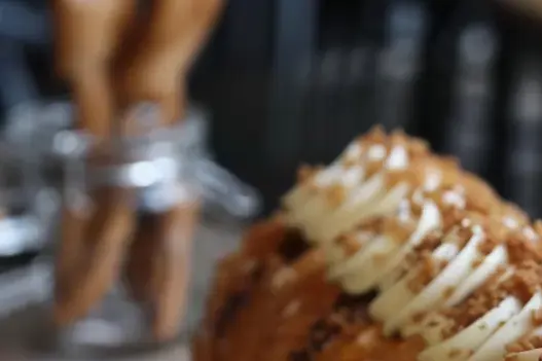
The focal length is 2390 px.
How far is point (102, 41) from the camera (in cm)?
85.5
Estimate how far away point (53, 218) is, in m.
0.896
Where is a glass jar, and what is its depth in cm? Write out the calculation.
Location: (132, 231)
Edge pixels: (94, 356), (190, 112)
Size in pixels = sqrt((190 - 94)**2 + (356 - 112)**2) = 262 px
Physical size ~ 9.9 cm
Depth = focal length * physical size / size in pixels = 2390 * 9.9 / 262 = 90.3 cm
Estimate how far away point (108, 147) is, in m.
0.880
